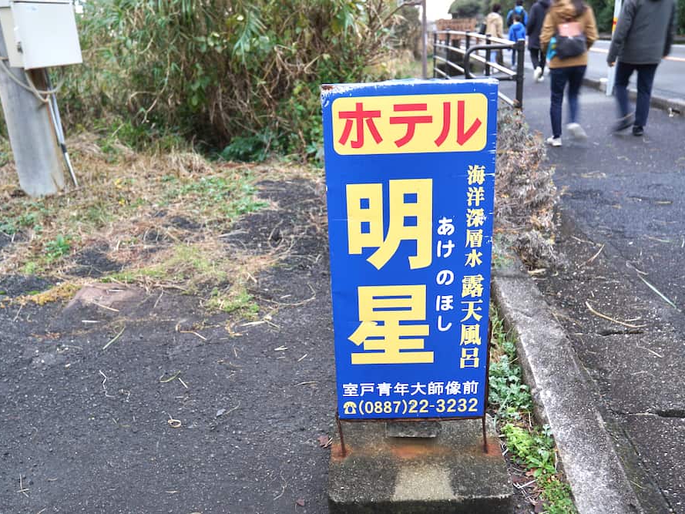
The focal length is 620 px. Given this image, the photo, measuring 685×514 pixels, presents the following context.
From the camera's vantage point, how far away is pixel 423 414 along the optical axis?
7.54ft

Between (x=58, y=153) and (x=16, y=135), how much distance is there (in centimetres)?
37

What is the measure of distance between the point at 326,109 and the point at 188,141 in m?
5.43

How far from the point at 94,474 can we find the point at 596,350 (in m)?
2.48

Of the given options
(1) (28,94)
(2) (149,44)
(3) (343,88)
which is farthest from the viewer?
(2) (149,44)

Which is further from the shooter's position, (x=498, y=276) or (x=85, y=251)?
(x=85, y=251)

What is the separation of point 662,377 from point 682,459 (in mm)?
596

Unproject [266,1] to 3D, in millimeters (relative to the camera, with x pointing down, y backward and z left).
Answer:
(-2619, -6341, 783)

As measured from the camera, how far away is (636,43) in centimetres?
696

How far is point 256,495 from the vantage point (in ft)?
7.75

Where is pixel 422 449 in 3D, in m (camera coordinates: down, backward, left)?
(0.73, -2.33, -0.30)

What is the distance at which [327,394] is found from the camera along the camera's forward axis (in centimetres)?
292

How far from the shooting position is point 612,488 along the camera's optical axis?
7.27 feet

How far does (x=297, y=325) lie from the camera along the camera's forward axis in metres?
3.50

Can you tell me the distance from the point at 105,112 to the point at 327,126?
254 inches

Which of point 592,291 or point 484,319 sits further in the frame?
point 592,291

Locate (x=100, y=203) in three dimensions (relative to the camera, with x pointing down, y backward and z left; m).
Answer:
(-0.45, -5.27, 2.06)

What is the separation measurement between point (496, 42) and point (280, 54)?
269 centimetres

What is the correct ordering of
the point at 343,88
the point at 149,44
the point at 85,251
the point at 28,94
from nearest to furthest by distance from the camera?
1. the point at 343,88
2. the point at 85,251
3. the point at 28,94
4. the point at 149,44

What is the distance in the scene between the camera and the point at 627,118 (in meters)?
7.58

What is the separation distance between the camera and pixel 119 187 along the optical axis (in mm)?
5617

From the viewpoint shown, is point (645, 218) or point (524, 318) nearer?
point (524, 318)

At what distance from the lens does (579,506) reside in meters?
2.17
